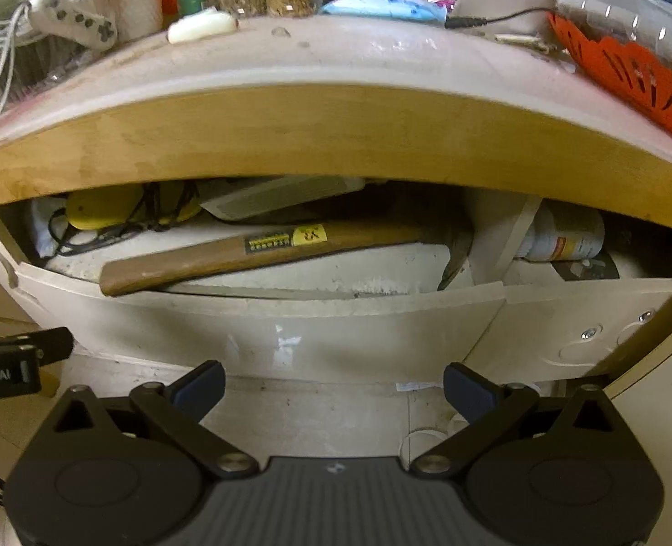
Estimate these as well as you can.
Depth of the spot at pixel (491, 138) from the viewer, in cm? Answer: 11.5 cm
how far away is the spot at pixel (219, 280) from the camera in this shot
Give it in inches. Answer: 8.8 in
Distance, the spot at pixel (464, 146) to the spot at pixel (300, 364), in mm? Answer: 198 mm
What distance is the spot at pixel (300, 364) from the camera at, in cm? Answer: 25.7 cm
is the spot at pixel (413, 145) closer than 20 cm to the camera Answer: Yep
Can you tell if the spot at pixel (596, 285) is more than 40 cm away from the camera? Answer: Nope
